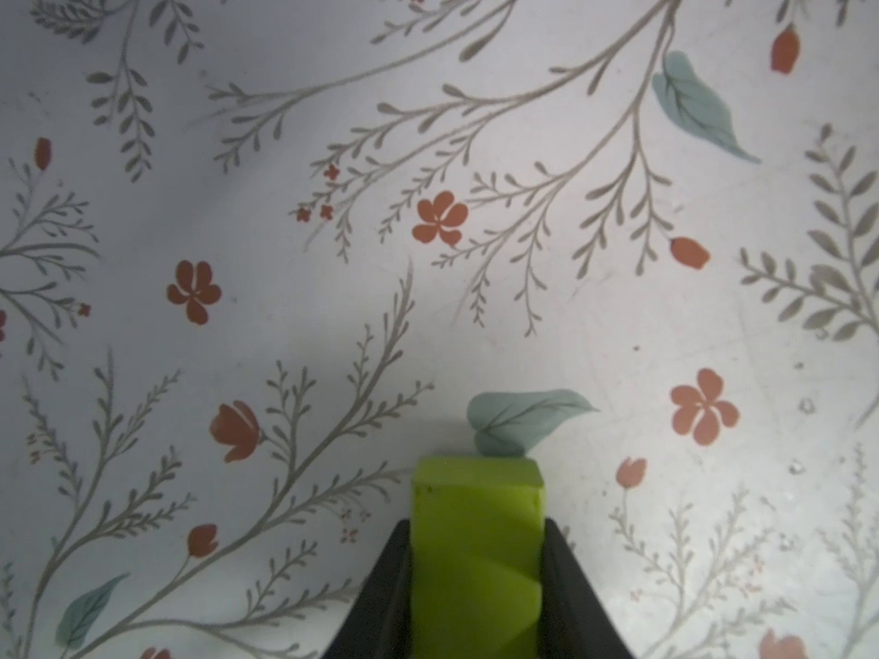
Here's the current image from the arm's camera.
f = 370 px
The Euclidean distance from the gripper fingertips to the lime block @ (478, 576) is 1.4 cm.
